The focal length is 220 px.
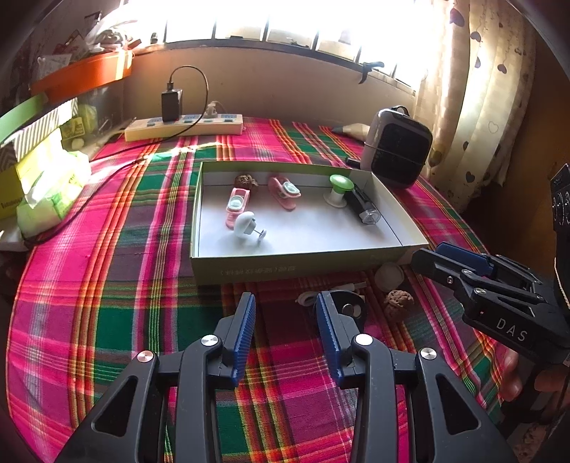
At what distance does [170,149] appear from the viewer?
1.040 feet

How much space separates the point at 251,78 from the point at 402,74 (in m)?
0.50

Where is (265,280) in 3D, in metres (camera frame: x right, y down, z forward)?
(-0.016, 0.032, 0.180)

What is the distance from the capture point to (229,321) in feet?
0.30

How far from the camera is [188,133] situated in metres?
0.36

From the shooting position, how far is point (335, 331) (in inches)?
3.26

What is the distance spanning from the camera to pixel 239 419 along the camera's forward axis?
0.11m

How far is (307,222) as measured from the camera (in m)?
0.24

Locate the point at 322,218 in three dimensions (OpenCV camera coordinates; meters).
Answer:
(0.044, -0.028, 0.255)

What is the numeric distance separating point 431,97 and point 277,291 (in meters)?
0.66

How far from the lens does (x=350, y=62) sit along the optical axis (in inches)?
18.06

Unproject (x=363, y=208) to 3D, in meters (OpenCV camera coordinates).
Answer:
(0.097, -0.042, 0.257)

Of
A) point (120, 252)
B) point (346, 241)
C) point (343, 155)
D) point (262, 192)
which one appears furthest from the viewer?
point (343, 155)

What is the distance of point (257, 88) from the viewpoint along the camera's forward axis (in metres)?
0.49

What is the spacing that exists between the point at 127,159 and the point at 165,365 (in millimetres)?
358

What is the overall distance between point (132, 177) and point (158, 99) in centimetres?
37.0

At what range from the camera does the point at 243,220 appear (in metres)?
0.19

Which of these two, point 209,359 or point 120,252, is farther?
point 120,252

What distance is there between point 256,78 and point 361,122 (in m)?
0.35

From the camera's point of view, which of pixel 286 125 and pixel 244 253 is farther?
pixel 286 125

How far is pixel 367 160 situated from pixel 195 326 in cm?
34.8

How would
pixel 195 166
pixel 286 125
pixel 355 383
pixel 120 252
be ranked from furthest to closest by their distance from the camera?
1. pixel 286 125
2. pixel 195 166
3. pixel 120 252
4. pixel 355 383
